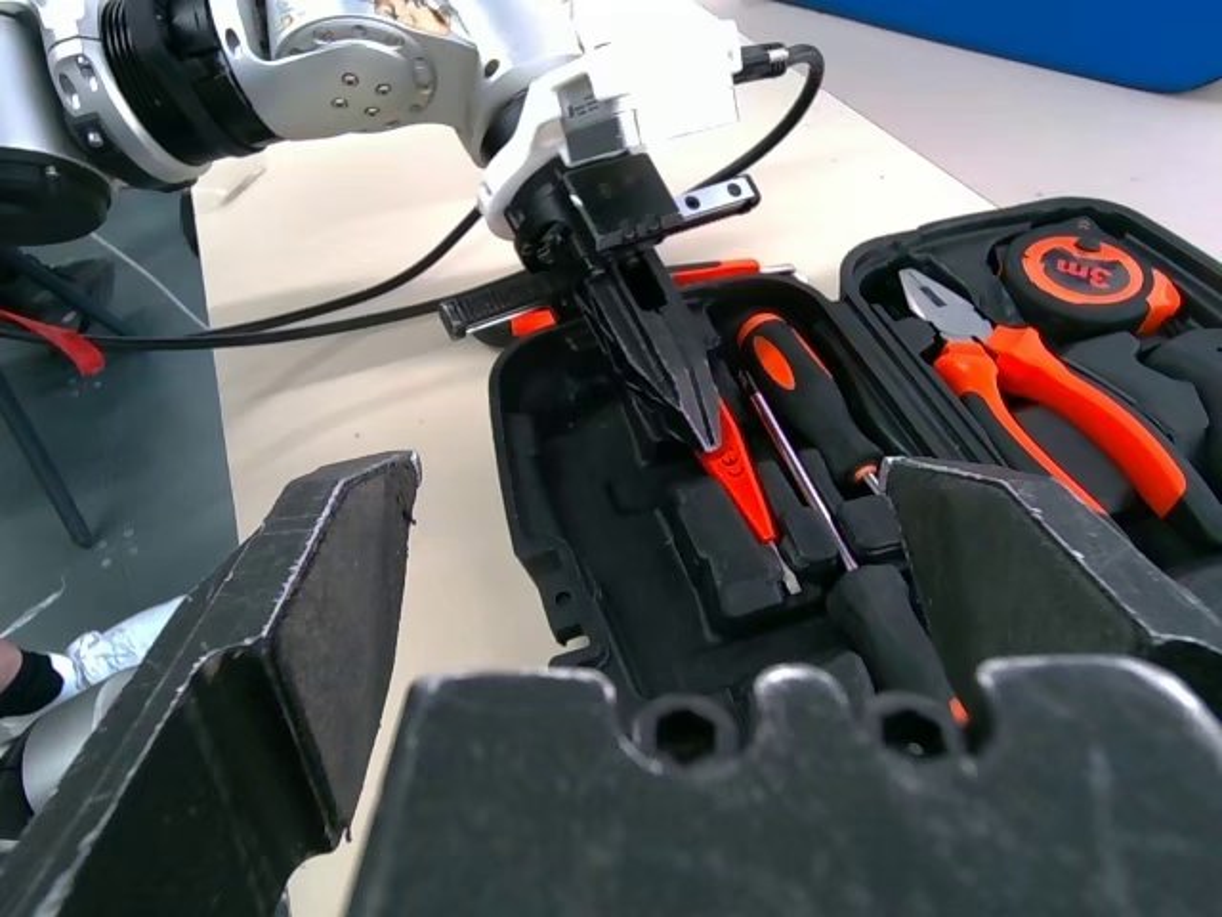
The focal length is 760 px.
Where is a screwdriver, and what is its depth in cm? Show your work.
Pixel: (795, 381)
Edge pixels: (788, 425), (838, 385)
Apparent size = sqrt((838 - 788)**2 + (425 - 385)**2) = 64 px
Real size ~ 2.3 cm
Distance from the camera = focal length * real size / apparent size = 760 * 2.3 / 64 = 27.3 cm
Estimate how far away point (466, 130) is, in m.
0.28
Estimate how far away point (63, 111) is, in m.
0.26
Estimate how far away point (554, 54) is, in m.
0.25
